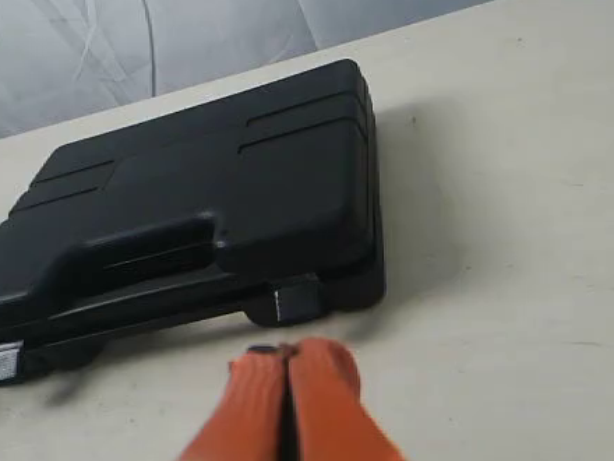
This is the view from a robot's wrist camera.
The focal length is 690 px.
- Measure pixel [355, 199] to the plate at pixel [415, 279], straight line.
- This photo doesn't show any plate.
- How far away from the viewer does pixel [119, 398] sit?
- 395 mm.
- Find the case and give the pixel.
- [196, 203]
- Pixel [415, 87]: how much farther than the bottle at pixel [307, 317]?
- I don't see any bottle in this image.
